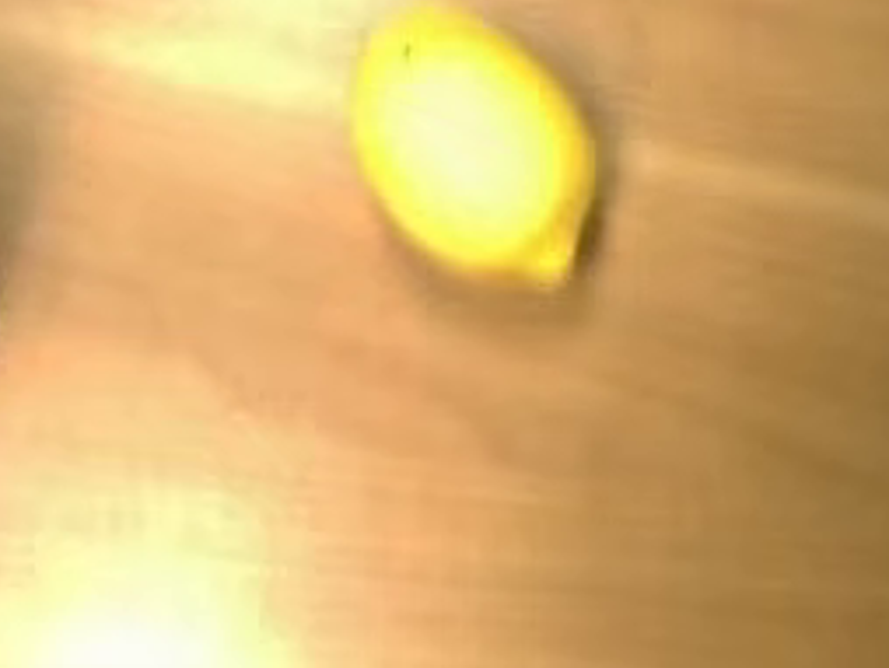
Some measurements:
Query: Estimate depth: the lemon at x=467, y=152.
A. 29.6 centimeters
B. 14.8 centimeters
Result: A
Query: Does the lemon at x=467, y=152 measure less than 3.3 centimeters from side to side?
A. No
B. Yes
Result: A
